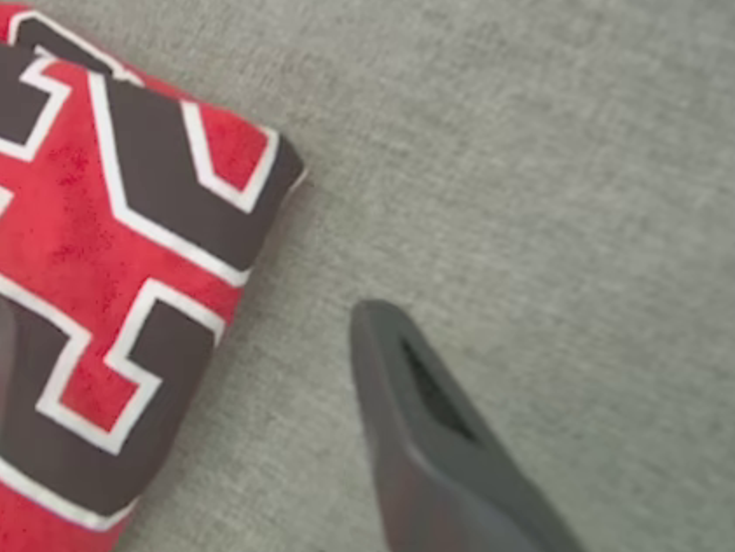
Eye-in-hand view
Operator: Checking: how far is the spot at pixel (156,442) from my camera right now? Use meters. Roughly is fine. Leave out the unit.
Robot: 0.14
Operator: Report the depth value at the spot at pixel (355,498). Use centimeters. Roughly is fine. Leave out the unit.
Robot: 16
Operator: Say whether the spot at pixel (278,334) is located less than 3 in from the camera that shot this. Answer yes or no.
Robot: No.
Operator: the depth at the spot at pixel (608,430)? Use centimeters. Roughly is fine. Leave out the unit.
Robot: 16
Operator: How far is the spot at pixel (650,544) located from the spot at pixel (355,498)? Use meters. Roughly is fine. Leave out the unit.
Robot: 0.05
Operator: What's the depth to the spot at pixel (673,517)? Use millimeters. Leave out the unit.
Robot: 159
